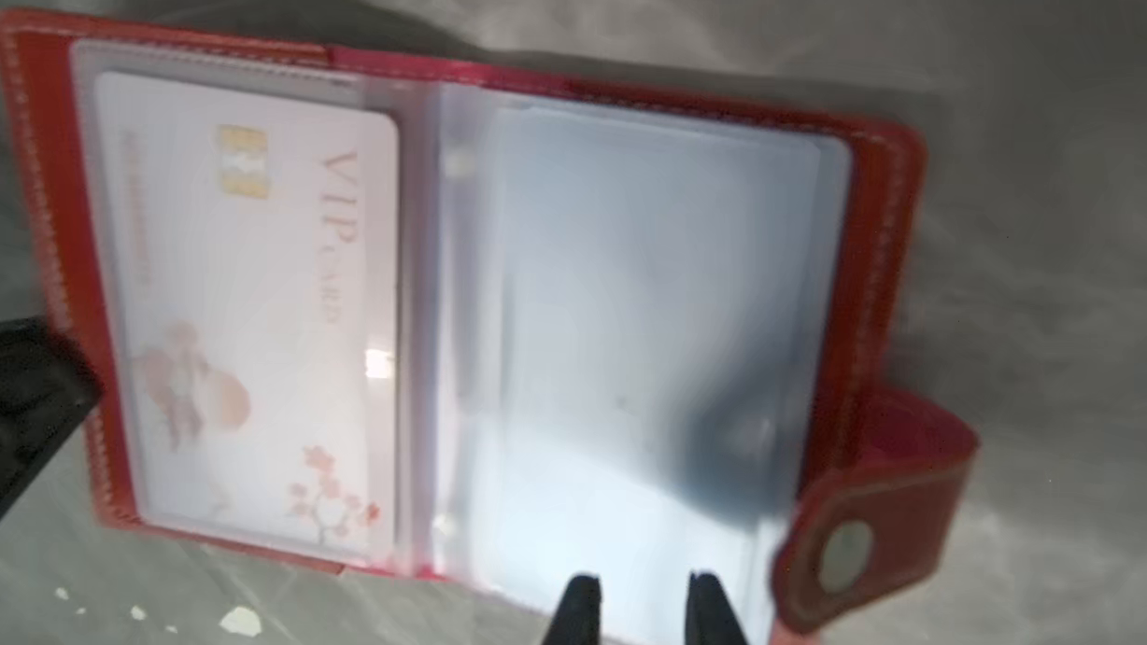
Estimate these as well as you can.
The longest visible dimension of the white VIP card is three inches.
From the lens, the white VIP card is about four inches away.
